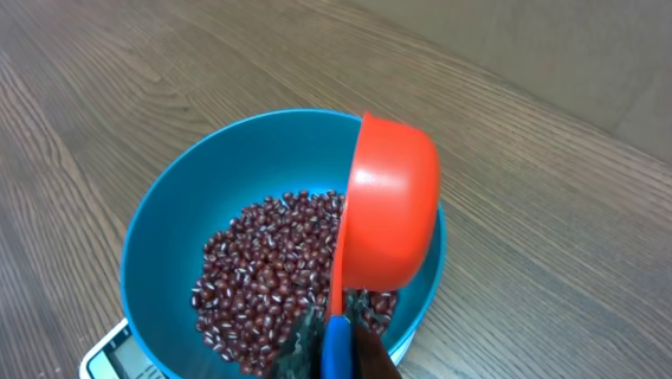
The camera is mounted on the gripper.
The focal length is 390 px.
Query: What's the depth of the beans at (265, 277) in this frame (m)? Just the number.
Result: 0.229
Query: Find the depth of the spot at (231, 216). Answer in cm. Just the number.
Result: 27.4
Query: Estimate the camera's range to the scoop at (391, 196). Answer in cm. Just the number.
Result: 11.0
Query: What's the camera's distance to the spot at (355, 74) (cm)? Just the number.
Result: 42.8
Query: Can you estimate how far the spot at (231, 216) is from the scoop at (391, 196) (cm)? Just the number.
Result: 18.8
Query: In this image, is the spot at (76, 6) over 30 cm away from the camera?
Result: Yes
